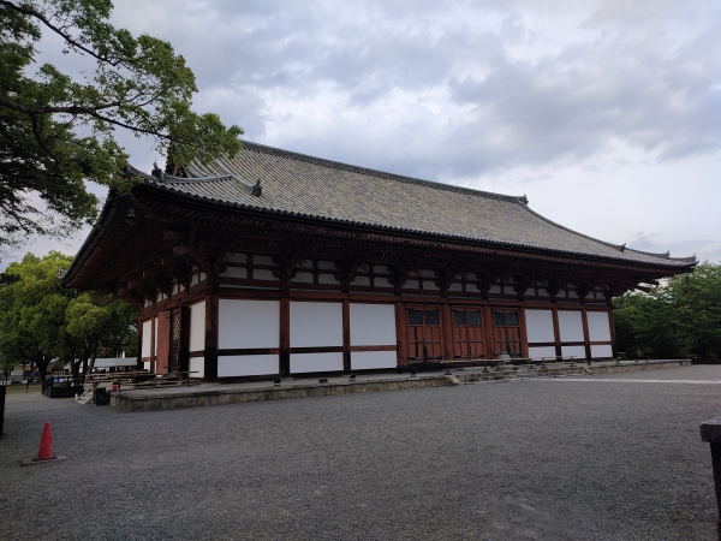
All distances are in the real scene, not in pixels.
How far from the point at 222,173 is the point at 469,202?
506 inches

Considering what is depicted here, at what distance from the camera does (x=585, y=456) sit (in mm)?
4293

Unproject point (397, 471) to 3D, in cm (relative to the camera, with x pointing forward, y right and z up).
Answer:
(400, 33, -183)

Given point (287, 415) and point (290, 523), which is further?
point (287, 415)

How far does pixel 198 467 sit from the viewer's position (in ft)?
14.5

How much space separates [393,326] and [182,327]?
652 cm

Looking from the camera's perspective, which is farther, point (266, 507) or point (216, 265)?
point (216, 265)

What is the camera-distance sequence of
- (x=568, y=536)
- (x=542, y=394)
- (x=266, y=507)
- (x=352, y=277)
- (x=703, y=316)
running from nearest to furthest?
1. (x=568, y=536)
2. (x=266, y=507)
3. (x=542, y=394)
4. (x=352, y=277)
5. (x=703, y=316)

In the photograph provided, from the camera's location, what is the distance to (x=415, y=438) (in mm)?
5387

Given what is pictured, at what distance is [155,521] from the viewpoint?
305cm

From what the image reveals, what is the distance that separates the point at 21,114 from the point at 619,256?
20577mm

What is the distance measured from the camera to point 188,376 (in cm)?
1214

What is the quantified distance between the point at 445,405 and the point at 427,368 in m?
6.68

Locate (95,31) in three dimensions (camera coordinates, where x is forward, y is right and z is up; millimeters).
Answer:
(5898, -3539, 3186)

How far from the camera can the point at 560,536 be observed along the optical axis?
8.66ft

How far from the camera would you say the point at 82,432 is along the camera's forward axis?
692 centimetres

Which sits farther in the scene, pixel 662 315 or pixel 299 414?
pixel 662 315

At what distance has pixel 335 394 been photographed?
34.9ft

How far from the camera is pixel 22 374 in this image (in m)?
63.8

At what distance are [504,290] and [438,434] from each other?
12.5 m

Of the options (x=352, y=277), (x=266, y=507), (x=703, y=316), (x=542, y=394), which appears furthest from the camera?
(x=703, y=316)

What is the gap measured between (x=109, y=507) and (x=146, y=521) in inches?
20.0

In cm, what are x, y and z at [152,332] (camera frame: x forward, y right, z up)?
(1717, -811, -241)
